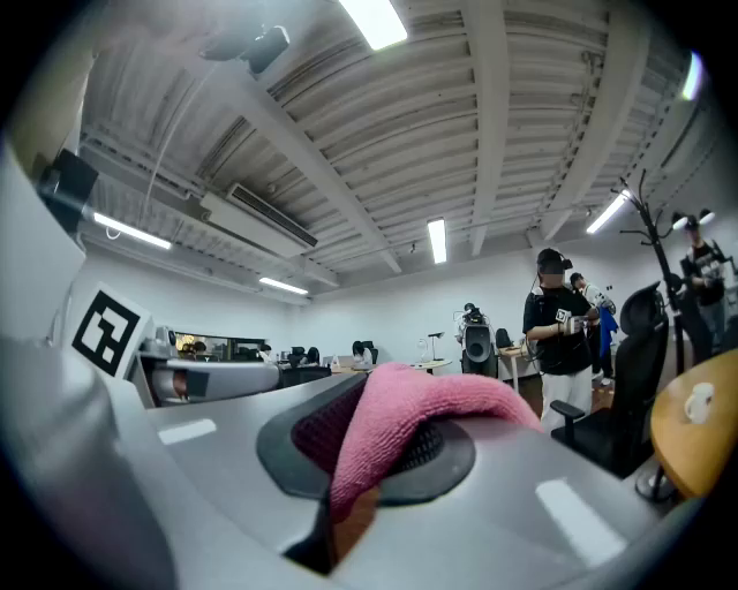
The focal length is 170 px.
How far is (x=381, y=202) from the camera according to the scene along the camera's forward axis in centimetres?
216.4

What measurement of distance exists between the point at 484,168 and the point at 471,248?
2.08 m

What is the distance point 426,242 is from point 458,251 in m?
0.81

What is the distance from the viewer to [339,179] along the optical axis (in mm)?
1684

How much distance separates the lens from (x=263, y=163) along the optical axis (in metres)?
1.39

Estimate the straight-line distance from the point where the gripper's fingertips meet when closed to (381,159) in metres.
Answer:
2.00

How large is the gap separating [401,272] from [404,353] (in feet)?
5.63

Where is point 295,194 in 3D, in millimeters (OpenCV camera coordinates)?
(-901, -1178, 1888)

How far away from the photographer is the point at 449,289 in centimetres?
334.3

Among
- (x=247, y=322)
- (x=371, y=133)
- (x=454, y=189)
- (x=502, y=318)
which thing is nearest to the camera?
(x=371, y=133)

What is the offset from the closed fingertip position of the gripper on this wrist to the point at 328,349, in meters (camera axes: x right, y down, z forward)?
(-1.036, 1.446, 4.099)

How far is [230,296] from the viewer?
345.4cm

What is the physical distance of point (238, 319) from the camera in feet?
11.72

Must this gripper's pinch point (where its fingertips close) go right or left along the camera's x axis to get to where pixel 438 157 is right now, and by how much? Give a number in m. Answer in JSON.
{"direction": "right", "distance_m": 0.742}

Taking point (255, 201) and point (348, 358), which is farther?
point (348, 358)

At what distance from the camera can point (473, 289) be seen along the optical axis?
3.15 m

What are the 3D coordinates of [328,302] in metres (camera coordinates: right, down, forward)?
(-1.085, 0.320, 4.491)

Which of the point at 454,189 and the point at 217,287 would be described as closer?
the point at 454,189

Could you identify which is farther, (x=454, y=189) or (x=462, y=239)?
(x=462, y=239)

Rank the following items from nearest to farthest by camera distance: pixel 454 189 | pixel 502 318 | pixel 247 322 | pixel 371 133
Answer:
pixel 371 133, pixel 454 189, pixel 502 318, pixel 247 322

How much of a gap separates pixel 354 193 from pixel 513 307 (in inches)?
133.49

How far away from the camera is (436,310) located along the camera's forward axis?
336.3 centimetres

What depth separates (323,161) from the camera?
1.42m

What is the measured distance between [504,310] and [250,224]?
14.077 ft

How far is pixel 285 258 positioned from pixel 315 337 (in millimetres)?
2379

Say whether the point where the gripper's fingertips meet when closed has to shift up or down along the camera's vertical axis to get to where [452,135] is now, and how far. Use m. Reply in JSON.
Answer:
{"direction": "up", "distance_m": 1.561}

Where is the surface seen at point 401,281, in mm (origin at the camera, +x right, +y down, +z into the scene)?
(710, -188, 3782)
